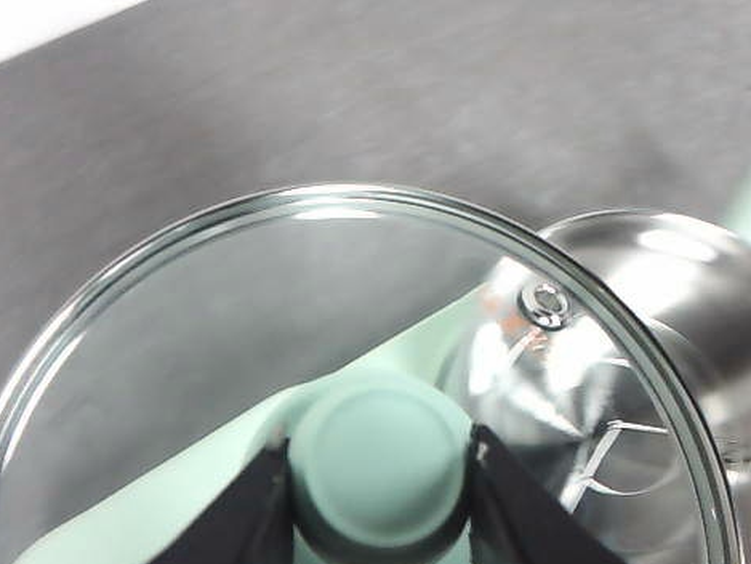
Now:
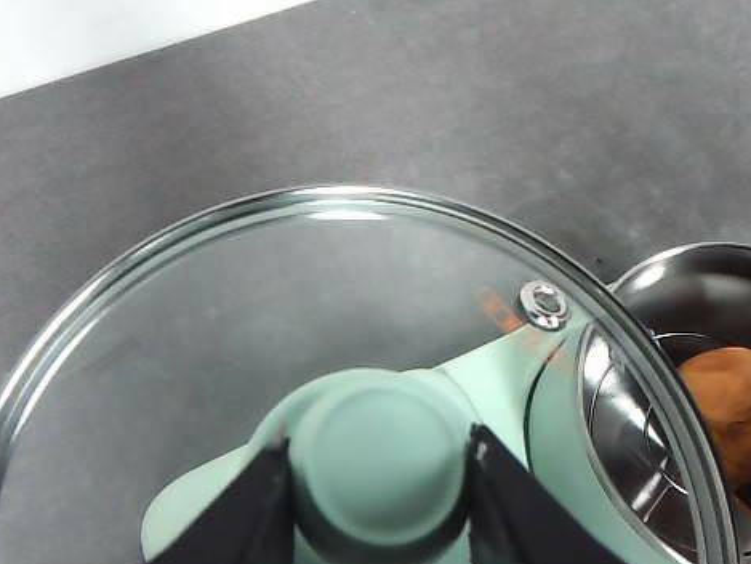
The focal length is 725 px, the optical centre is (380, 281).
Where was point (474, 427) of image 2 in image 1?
on the gripper
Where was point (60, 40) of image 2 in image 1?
out of view
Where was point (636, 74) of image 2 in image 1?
[534, 30]
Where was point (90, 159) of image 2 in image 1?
out of view
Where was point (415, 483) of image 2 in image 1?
moved
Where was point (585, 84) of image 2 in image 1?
[480, 46]
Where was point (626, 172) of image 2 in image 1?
[531, 137]
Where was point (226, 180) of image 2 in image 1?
[94, 195]
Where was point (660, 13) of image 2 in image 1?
out of view
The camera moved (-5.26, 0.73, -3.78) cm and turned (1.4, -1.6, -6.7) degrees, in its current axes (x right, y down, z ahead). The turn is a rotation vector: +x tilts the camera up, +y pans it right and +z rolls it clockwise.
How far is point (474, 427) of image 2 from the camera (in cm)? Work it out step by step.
Same point in image 1: it moves with the camera, so can't triangulate
Depth ≈ 12.1 cm
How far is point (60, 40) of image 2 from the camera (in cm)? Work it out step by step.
Same point in image 1: out of view, so can't triangulate
Depth ≈ 48.2 cm
